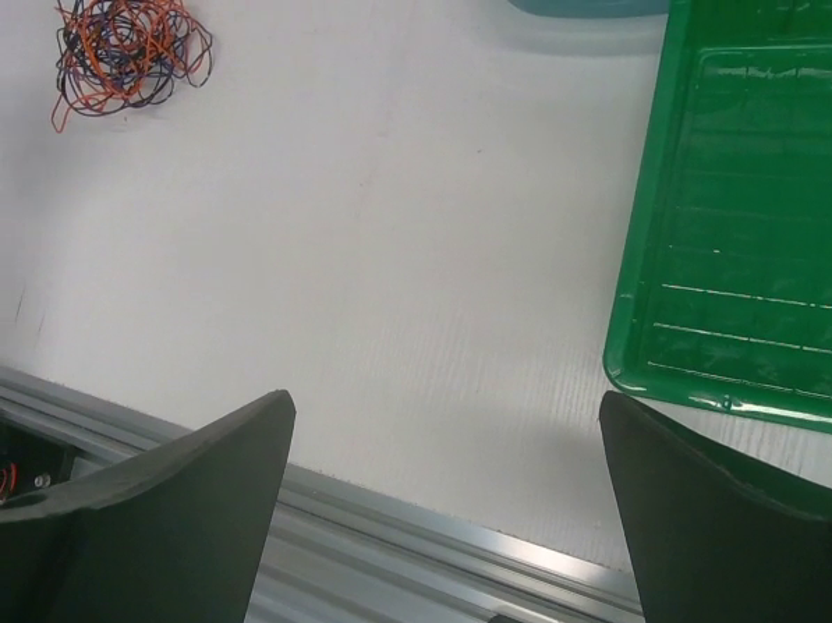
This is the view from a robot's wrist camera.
[INFO] the green tray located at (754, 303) horizontal side vs hand: right
[INFO] tool tip to the green tray along axis: 139 millimetres
